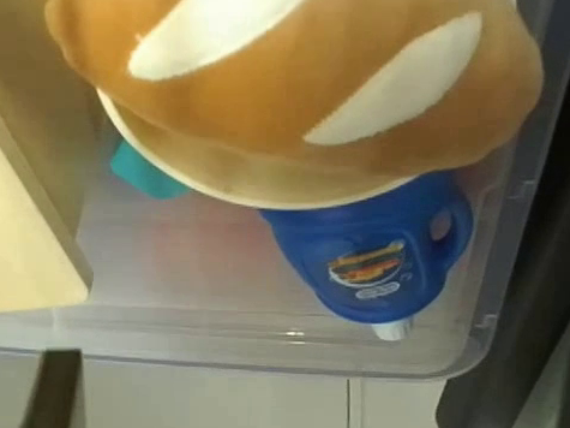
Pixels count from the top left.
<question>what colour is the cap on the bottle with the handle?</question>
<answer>white</answer>
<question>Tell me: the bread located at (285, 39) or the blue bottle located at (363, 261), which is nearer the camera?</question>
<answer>The bread</answer>
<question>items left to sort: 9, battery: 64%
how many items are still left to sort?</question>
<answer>9 items</answer>
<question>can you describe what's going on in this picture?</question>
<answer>we're looking down at a clear plastic bin with a few things in it. a big brown bread-shaped item with pale slashes covers much of the view, with a blue jug-like bottle partly under it. there's also a bit of something teal, and a beige object off to the left.</answer>
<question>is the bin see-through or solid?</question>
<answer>it's see-through.</answer>
